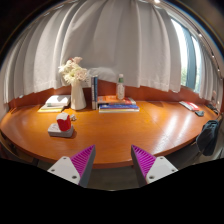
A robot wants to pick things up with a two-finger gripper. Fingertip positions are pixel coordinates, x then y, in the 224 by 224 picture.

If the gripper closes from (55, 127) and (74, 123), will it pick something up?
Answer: No

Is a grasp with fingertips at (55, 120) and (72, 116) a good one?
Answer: Yes

